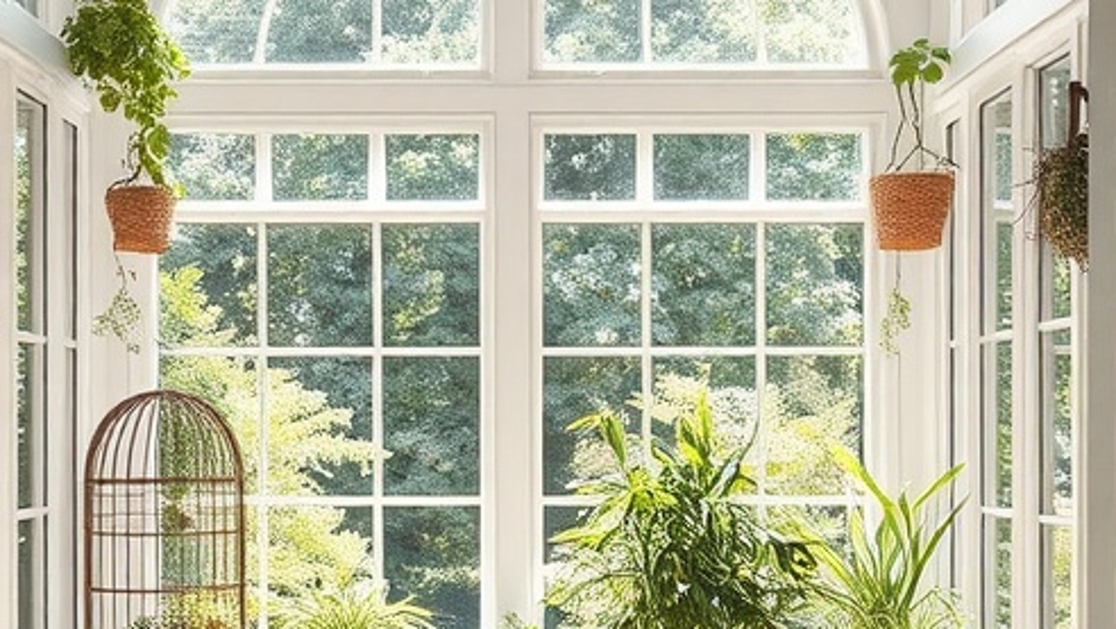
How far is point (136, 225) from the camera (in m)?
6.49
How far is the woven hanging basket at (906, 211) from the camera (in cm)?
646.1
